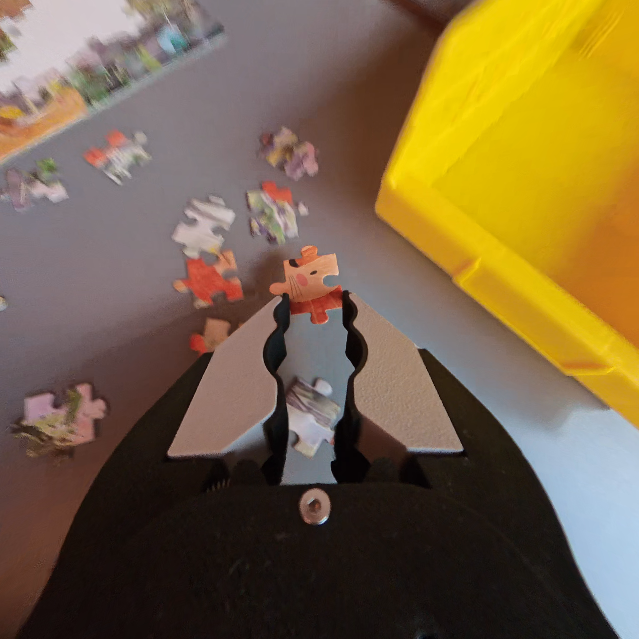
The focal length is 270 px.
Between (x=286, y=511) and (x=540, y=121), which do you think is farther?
(x=540, y=121)

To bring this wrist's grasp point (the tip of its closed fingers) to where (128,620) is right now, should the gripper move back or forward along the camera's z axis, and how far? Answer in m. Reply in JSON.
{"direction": "back", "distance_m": 0.115}

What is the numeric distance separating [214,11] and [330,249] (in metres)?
0.240

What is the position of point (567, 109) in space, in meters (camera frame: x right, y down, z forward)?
(0.207, -0.175, 0.224)

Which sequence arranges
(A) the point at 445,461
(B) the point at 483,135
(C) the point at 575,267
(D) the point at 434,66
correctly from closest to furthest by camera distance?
(A) the point at 445,461 < (D) the point at 434,66 < (C) the point at 575,267 < (B) the point at 483,135

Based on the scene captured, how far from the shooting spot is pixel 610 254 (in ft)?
0.640

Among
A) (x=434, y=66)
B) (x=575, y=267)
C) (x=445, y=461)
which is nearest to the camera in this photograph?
(x=445, y=461)

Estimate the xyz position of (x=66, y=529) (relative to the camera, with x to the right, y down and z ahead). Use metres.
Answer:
(-0.132, 0.109, 0.140)

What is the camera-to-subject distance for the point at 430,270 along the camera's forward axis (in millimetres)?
186

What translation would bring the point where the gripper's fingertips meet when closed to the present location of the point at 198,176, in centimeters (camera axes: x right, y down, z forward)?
(-8.6, -9.0, 4.0)

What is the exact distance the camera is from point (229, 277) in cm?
17.7

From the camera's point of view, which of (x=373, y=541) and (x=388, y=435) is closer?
(x=373, y=541)

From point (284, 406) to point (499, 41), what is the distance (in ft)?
0.594

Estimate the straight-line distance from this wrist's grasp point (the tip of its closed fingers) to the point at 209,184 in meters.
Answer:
0.121

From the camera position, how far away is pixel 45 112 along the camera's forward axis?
198mm

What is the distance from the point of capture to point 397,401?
0.075 m

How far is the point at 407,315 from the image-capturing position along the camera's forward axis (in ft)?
0.584

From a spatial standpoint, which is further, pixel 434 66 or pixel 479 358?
pixel 479 358

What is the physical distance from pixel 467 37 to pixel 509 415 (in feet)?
0.616

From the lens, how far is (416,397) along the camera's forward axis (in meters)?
0.077

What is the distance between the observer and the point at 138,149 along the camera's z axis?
19.6 cm

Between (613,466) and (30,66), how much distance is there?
0.492 m

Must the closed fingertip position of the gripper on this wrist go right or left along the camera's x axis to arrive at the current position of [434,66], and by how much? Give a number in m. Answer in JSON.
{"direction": "right", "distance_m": 0.044}

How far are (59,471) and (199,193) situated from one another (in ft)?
0.610

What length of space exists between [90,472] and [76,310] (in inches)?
3.73

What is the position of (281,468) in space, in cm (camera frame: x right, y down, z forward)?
(-2.2, 8.5, 15.3)

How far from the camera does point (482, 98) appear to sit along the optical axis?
15.4 centimetres
